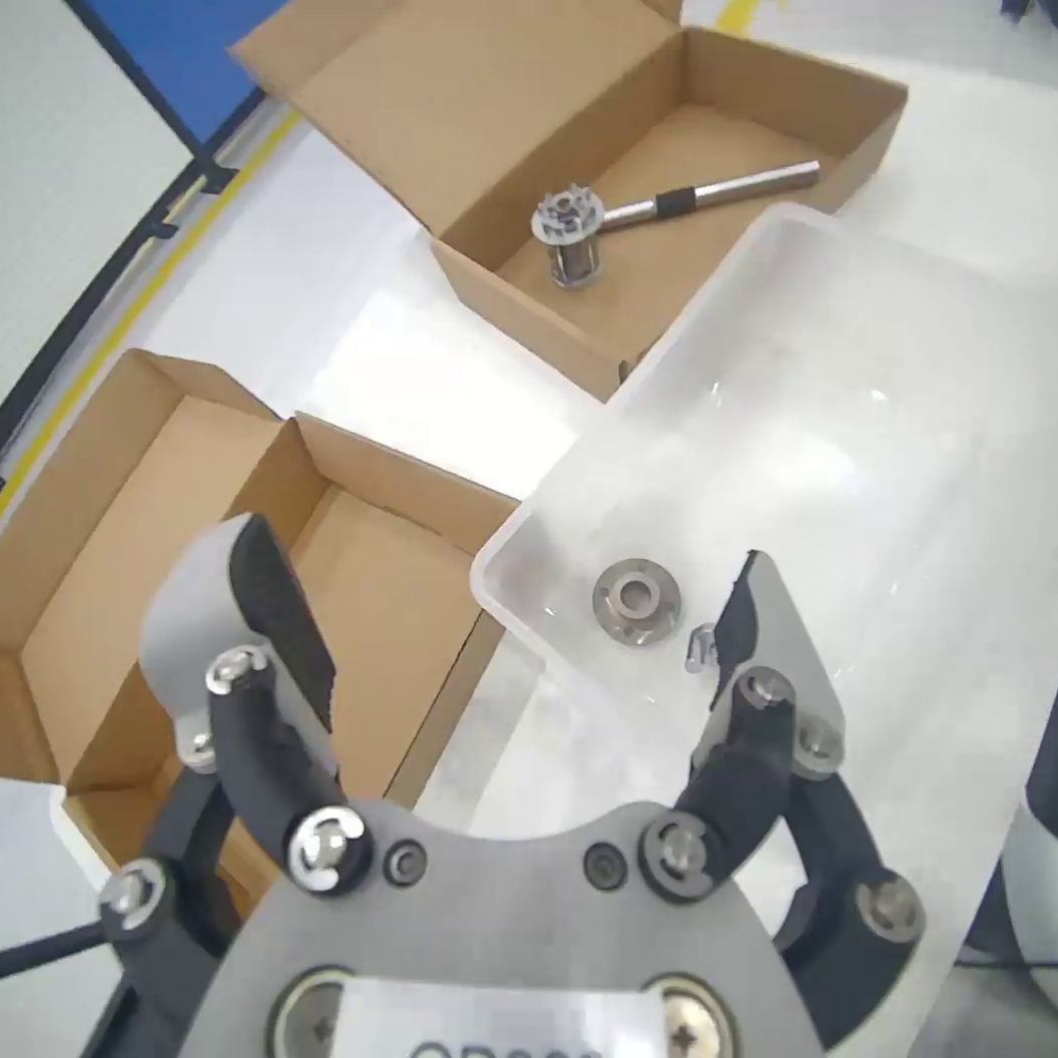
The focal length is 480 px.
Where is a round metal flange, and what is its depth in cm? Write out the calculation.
Pixel: (634, 596)
Edges: (617, 562), (656, 641)
Span in pixels = √((656 - 617)² + (641 - 562)²) = 88 px
True span ≈ 5.5 cm
Depth = focal length × true span / span in pixels = 480 × 5.5 / 88 = 30.0 cm
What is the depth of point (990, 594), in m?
0.26
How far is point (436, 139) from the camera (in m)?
0.39
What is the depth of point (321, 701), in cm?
10.1
